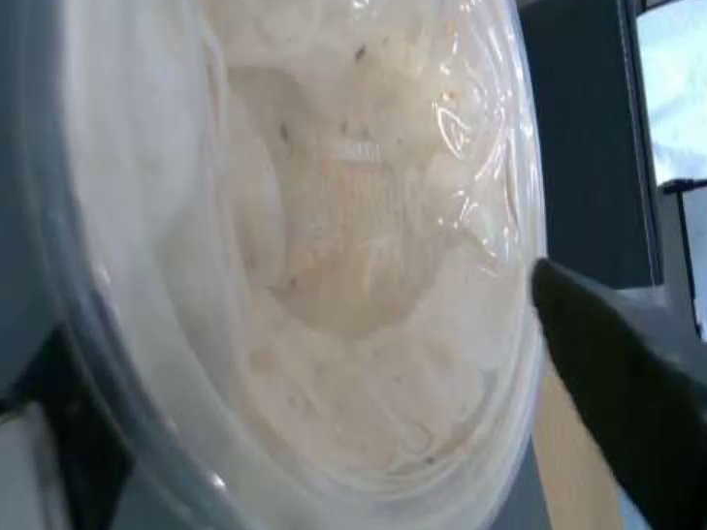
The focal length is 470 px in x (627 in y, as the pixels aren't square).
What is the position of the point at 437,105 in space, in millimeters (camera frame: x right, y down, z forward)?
(31, -45, 181)

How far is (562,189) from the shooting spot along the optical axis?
0.410m

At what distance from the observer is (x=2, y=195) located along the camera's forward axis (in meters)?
0.101

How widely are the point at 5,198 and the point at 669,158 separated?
0.483 metres

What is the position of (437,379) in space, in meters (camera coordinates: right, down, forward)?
(0.028, 0.029, 0.160)

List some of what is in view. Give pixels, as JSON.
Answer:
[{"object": "bowl", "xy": [341, 267]}]

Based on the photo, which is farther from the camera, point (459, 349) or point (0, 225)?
point (459, 349)

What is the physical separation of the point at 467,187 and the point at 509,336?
4.6 cm

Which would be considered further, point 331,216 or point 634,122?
point 634,122

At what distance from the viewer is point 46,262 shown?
0.107 m

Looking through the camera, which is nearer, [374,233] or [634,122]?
[374,233]

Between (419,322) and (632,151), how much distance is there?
293 mm

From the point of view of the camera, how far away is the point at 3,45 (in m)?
0.103

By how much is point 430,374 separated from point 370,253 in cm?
3.7

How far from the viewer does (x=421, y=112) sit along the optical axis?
17.8cm

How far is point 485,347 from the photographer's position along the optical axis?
0.574 feet

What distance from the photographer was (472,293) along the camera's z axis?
0.183m

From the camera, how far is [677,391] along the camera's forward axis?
0.086 meters
